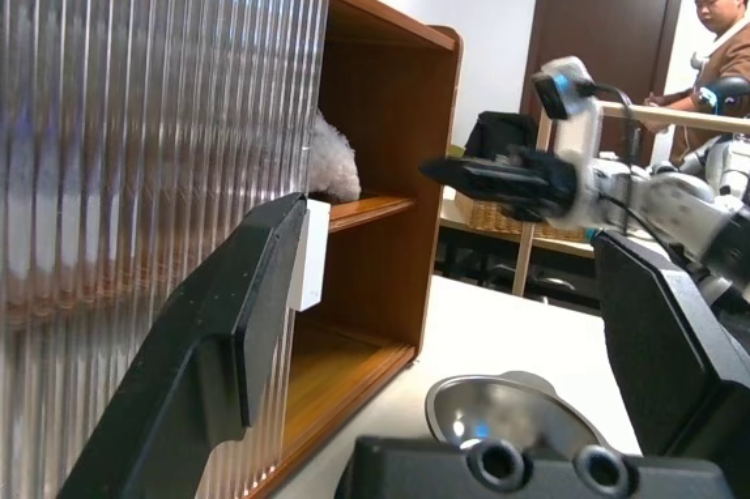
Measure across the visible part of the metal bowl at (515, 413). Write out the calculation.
True size: about 12.9 cm
Endpoints: (425, 404), (587, 421)
Size in the image = sqrt((587 - 425)^2 + (421 - 404)^2) = 163 px
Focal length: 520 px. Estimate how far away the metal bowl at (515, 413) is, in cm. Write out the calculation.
Depth = focal length * true size / size in the image = 520 * 12.9 / 163 = 41.2 cm
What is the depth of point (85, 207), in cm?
19.7
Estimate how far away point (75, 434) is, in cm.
20.8
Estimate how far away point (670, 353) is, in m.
0.079
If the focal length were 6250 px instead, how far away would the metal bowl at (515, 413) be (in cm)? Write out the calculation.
Depth = focal length * true size / size in the image = 6250 * 12.9 / 163 = 494.6 cm
